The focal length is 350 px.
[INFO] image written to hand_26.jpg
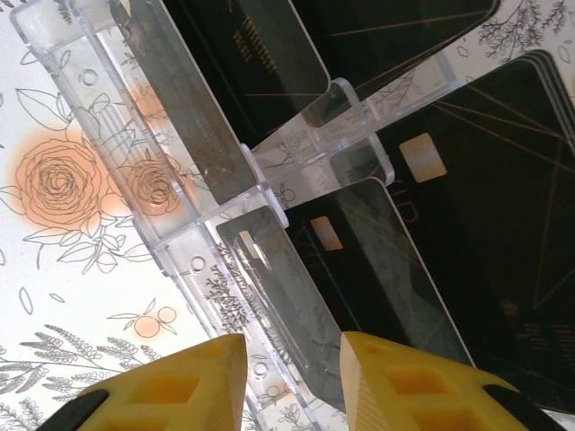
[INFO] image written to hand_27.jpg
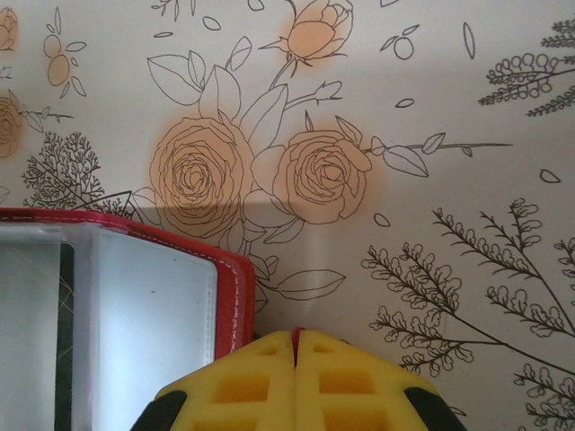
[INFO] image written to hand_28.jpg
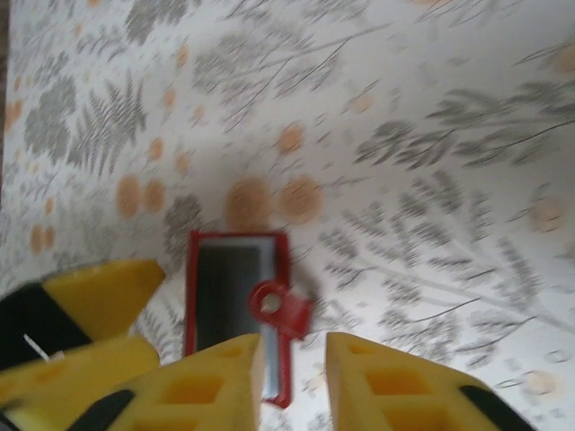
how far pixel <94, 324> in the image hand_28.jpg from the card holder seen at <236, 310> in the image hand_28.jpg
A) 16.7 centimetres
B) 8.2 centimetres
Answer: B
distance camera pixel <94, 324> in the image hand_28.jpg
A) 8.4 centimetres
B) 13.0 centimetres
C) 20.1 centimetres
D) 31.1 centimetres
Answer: C
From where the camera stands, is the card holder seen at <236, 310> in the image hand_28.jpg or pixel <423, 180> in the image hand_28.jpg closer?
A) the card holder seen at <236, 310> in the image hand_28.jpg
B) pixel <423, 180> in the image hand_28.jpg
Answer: B
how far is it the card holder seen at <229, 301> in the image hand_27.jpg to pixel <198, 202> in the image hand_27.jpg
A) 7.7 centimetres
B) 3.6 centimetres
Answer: B
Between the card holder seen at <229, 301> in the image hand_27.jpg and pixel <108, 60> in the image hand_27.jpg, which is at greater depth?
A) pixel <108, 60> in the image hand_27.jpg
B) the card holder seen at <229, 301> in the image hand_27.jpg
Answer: A
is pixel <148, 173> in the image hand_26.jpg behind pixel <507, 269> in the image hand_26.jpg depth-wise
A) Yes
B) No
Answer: A
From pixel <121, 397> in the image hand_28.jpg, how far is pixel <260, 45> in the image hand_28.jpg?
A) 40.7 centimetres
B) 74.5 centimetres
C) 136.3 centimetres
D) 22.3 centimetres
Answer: D
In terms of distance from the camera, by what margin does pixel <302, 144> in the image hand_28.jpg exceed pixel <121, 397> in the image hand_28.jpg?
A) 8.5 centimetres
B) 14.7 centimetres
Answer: B
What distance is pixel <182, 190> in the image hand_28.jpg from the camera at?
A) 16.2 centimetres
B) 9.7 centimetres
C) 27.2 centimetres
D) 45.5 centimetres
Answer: C
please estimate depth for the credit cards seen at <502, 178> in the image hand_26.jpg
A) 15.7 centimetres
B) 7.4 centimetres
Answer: B
